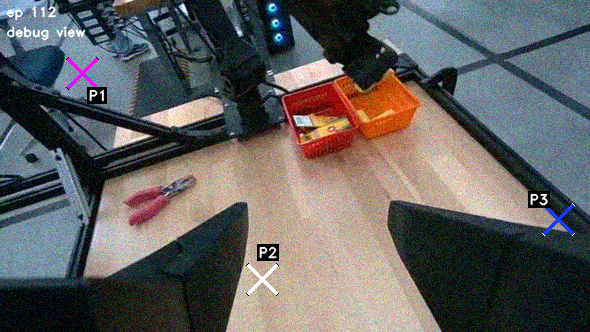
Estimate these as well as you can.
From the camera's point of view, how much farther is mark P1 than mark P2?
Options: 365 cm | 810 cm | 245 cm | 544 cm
245 cm
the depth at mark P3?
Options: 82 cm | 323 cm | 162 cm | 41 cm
41 cm
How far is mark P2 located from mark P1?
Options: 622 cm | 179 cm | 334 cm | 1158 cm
334 cm
